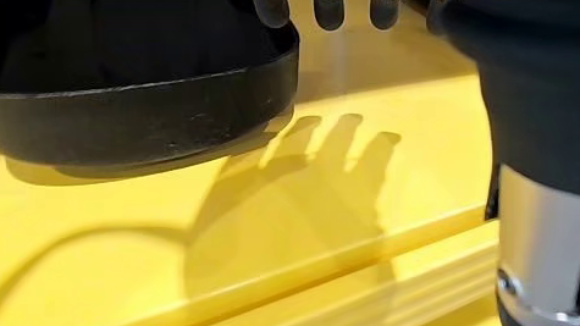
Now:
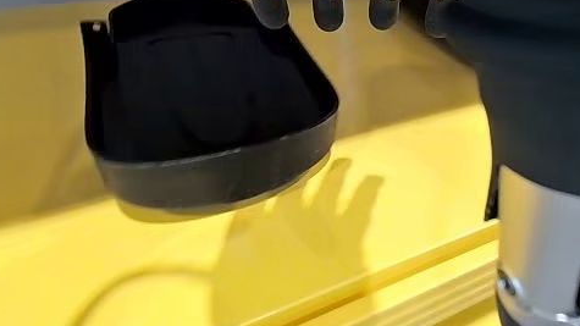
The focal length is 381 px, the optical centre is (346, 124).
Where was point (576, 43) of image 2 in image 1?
on the gripper
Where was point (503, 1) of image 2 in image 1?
on the gripper
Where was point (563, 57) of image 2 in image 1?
on the gripper
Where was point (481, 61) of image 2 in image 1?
on the gripper
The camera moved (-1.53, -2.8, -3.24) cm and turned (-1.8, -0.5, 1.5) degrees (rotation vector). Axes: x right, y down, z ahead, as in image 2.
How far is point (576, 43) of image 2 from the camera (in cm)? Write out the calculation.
Match in image 1: it moves with the camera, so can't triangulate
Depth by eye ≈ 5.2 cm
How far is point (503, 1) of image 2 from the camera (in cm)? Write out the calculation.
Match in image 1: it moves with the camera, so can't triangulate
Depth by eye ≈ 5.8 cm
